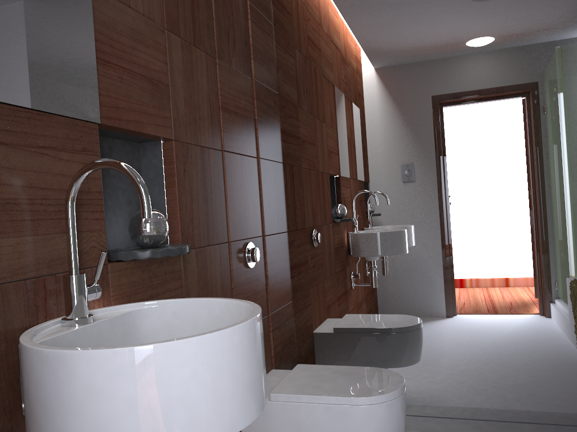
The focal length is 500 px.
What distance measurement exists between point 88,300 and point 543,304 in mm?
1731

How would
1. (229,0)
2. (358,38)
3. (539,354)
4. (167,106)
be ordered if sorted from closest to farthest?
(167,106) < (229,0) < (539,354) < (358,38)

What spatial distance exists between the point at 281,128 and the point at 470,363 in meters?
1.31

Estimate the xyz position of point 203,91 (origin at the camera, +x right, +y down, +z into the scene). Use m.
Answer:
(-0.28, -0.40, 1.62)

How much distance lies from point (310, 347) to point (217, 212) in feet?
3.08

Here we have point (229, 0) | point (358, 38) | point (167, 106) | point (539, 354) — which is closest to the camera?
point (167, 106)

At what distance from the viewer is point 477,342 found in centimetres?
206

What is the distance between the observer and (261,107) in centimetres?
208

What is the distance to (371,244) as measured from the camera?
7.17 feet

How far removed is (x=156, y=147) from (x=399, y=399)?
1.11 meters

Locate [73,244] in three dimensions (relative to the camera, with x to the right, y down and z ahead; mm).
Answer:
(-410, 55, 954)

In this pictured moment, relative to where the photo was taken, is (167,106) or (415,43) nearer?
(167,106)

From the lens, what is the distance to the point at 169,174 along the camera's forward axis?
4.71 ft

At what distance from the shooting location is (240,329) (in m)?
0.80

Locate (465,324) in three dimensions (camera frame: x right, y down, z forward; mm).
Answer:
(734, 452, 2070)

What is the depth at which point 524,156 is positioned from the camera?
1.98 metres

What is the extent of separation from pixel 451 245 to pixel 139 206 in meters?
1.29

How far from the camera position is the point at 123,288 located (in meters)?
1.17

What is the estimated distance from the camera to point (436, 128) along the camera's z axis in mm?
2085

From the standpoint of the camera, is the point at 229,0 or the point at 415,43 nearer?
the point at 229,0

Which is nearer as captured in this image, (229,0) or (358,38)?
(229,0)

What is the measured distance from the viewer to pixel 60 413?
72 cm

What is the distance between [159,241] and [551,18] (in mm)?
1725
